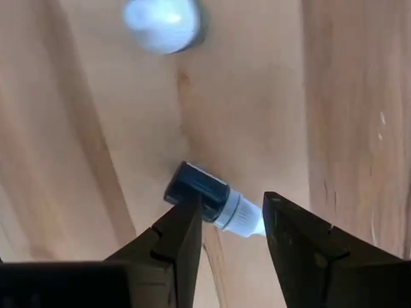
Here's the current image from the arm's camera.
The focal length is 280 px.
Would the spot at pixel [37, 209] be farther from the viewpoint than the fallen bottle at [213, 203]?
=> Yes.
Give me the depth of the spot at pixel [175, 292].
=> 6.1 cm or so.
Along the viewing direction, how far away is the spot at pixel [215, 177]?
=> It's about 12.0 cm away.
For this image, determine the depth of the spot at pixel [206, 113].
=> Maybe 11.6 cm.
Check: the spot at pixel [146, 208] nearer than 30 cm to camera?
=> Yes.
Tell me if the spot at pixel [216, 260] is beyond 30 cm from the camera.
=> No.
